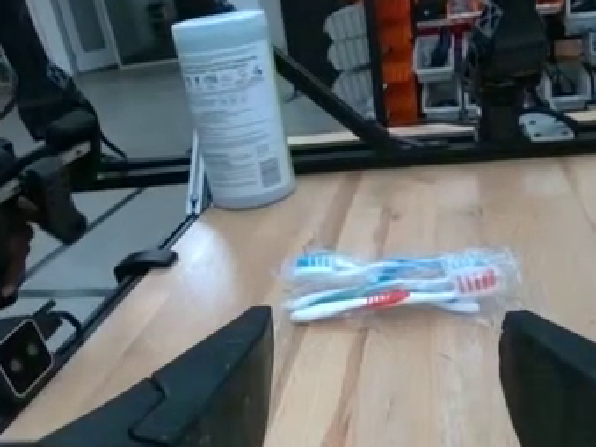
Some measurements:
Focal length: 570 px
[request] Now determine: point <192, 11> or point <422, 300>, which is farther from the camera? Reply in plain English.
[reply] point <192, 11>
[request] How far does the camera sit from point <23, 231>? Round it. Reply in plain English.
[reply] That's 45 centimeters.
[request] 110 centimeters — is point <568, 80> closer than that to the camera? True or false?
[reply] false
